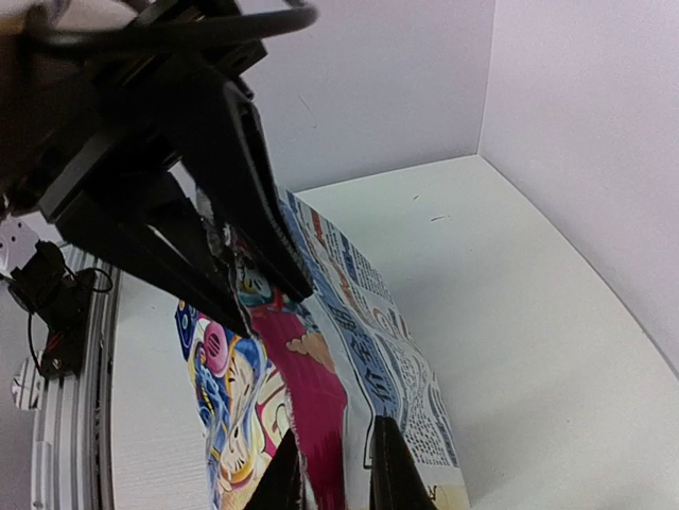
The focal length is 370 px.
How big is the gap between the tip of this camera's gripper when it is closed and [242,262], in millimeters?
63

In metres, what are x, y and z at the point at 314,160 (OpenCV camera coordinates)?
(-0.031, -0.168, 0.634)

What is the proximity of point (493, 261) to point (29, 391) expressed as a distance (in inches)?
27.65

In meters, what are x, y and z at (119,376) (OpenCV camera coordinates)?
(-0.279, 0.158, 0.405)

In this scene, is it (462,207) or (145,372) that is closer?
(145,372)

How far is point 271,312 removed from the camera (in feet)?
0.367

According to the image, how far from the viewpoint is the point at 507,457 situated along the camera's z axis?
0.306m

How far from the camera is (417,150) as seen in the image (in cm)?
67.8

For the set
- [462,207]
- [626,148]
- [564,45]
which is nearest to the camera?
[626,148]

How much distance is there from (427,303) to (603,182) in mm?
325

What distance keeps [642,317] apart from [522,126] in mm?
379

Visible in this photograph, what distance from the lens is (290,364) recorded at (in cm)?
10.0

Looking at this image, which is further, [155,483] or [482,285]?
[482,285]

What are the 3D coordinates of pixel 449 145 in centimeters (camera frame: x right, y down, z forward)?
(23.7, -22.3, 68.9)

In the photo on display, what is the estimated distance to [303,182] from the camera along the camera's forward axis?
0.657 m

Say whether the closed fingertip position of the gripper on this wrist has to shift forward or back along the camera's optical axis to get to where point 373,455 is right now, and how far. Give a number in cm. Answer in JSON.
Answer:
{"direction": "back", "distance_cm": 1.7}

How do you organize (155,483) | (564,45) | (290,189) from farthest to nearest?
1. (290,189)
2. (564,45)
3. (155,483)

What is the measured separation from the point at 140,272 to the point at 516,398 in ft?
1.290

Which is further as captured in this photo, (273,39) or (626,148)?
(273,39)

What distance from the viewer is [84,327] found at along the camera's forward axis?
1.439 feet

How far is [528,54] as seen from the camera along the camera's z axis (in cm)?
48.4

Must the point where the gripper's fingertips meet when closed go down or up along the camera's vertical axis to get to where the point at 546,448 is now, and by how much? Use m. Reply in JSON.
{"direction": "down", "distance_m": 0.152}

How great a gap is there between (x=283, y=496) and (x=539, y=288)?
0.490m

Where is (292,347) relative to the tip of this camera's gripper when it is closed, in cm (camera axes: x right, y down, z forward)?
(-1.1, -2.5, 1.3)

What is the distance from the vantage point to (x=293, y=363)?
0.331 feet

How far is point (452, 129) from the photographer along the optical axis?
66.5cm

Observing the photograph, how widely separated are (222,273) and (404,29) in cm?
55.9
